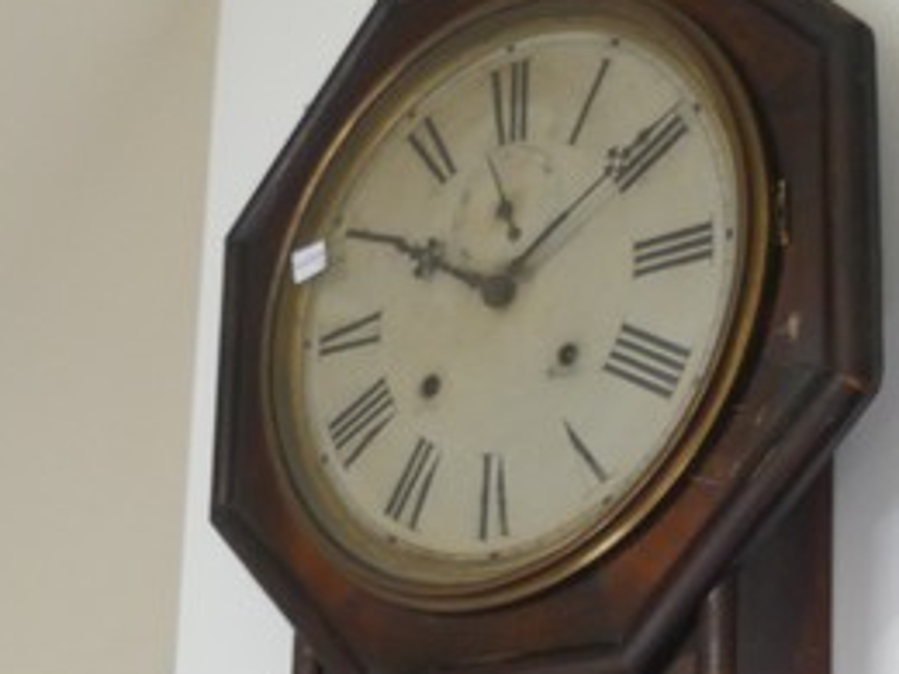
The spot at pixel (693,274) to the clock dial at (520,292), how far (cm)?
Around 11 centimeters

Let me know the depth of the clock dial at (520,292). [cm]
Around 144 centimeters

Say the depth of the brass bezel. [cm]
Around 133 centimeters

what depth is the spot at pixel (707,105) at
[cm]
Around 138 centimeters

